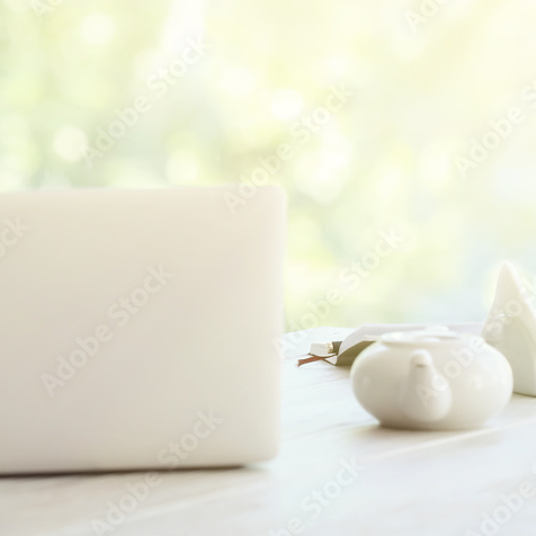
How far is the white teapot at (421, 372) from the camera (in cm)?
328.9
